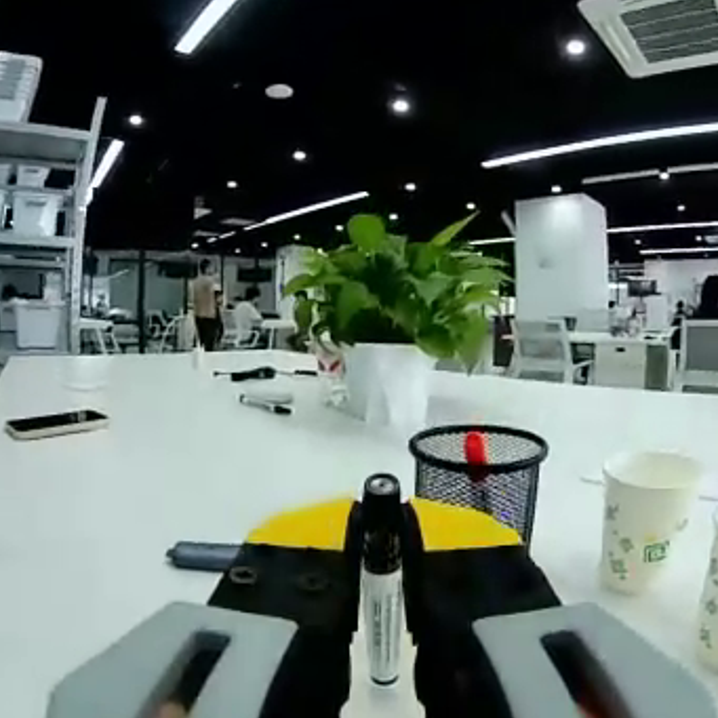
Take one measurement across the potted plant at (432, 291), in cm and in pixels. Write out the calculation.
Real size ≈ 28.1 cm
Edges: (342, 350), (485, 257)
Size in the image = sqrt((485 - 342)^2 + (350 - 257)^2) = 171 px
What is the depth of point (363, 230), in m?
0.687
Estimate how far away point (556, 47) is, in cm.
253.9
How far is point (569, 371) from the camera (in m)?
3.031
